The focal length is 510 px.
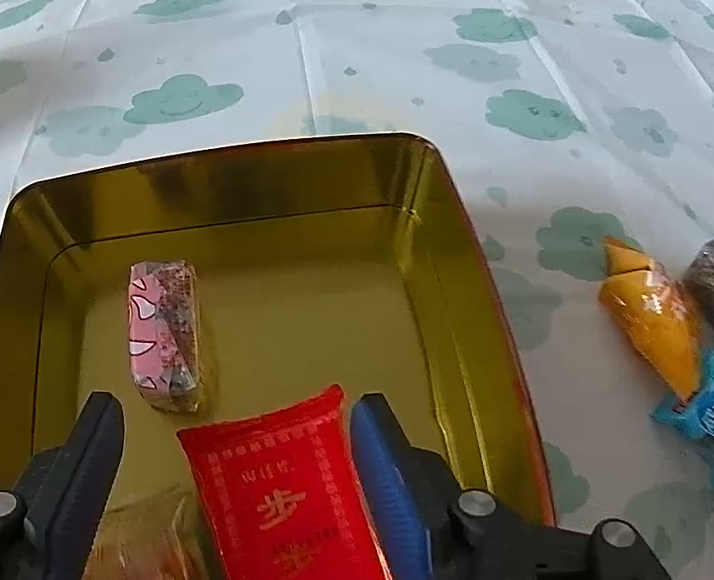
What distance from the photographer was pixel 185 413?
18.5 centimetres

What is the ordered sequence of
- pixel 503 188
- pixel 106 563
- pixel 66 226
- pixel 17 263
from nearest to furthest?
pixel 106 563 → pixel 17 263 → pixel 66 226 → pixel 503 188

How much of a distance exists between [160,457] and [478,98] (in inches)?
10.21

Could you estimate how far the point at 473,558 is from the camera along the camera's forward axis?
0.07 meters

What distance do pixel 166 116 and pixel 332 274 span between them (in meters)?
0.14

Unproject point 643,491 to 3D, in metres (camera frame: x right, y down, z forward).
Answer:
(0.130, 0.085, 0.187)

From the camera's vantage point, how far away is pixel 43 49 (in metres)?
0.29

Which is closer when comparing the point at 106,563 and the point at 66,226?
the point at 106,563

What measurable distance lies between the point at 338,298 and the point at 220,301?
50 millimetres

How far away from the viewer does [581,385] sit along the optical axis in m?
0.21

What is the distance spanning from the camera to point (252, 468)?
0.544 feet

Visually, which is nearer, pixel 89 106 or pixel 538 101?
pixel 89 106

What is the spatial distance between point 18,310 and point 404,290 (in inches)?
6.31

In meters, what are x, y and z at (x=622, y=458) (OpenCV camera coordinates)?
(0.119, 0.071, 0.194)

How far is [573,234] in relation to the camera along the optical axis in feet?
0.81

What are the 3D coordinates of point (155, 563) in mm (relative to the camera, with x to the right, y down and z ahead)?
(-61, 91, 141)

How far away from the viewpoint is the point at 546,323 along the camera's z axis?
8.73 inches

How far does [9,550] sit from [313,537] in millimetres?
115

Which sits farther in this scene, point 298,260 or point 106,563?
point 298,260

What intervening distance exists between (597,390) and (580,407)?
0.041 feet

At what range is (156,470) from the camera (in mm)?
173

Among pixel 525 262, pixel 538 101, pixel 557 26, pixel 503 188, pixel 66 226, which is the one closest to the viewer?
pixel 66 226

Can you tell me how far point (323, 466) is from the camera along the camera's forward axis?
0.17 metres
